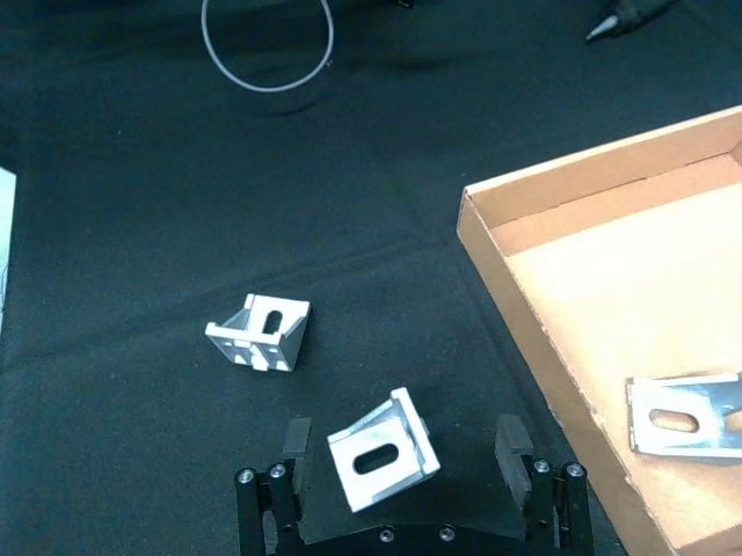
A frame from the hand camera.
What's the minimum gripper opening that fits around the small silver slotted angle iron at <383, 466>?
(A) 63 millimeters
(B) 36 millimeters
Answer:
(B) 36 millimeters
Depth reading at the shallow tan cardboard box at <557, 382>?
(A) 209 millimeters
(B) 116 millimeters
Answer:
(A) 209 millimeters
i need the depth for the small silver slotted angle iron at <383, 466>
(A) 23 millimeters
(B) 215 millimeters
(C) 101 millimeters
(D) 48 millimeters
Answer:
(B) 215 millimeters
Next, the distance between the small silver slotted angle iron at <383, 466> and the shallow tan cardboard box at <557, 382>.
(A) 51 millimeters
(B) 90 millimeters
(C) 157 millimeters
Answer:
(B) 90 millimeters
